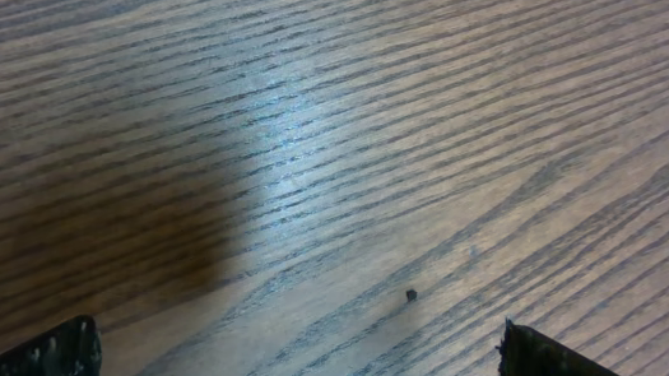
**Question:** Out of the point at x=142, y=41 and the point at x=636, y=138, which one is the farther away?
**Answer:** point at x=636, y=138

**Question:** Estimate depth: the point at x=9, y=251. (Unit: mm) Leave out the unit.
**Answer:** 101

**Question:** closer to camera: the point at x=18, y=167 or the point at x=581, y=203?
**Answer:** point at x=18, y=167

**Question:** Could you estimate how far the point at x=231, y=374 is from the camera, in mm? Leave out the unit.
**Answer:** 118

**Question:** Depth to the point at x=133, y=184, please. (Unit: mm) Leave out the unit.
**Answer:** 110

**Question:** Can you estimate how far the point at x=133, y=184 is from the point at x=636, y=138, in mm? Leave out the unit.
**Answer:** 175

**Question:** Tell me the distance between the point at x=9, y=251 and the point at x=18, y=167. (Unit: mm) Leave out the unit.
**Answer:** 22

